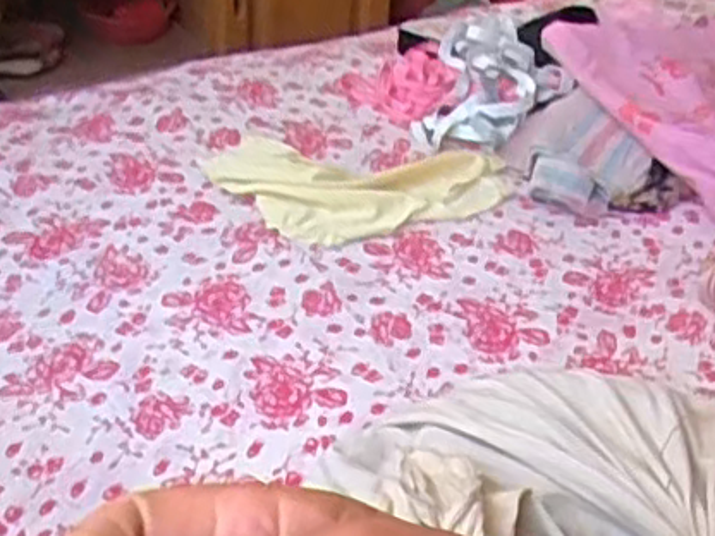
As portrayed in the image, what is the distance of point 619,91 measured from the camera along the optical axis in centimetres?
98.9

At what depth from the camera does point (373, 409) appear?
2.455 feet

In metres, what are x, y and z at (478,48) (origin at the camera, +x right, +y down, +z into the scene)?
(0.134, -0.243, 1.107)

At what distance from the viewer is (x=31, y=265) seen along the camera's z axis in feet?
2.882

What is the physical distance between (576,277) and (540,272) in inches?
1.28

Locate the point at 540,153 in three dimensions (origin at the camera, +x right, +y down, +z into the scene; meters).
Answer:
(0.176, -0.110, 0.955)

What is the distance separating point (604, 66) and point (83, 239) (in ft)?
1.780

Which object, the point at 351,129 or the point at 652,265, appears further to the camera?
the point at 351,129

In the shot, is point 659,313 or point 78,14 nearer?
point 659,313

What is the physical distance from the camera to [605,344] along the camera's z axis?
818 millimetres

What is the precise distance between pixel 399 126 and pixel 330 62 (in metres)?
0.173

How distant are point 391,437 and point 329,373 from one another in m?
0.163

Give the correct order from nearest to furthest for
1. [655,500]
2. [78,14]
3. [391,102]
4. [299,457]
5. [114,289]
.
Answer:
[655,500] < [299,457] < [114,289] < [391,102] < [78,14]

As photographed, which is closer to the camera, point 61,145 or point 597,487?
point 597,487

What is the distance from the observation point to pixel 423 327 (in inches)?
31.81

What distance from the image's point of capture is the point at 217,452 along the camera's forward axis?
724 millimetres

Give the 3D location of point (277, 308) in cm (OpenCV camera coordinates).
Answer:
(-6.6, 3.3, 82.8)

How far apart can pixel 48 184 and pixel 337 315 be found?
1.099ft

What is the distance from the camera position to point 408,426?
0.609 meters

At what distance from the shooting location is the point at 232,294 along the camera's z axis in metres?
0.840

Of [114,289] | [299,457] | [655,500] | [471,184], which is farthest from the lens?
[471,184]

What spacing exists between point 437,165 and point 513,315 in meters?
0.192

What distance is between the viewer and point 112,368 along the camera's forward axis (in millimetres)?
783
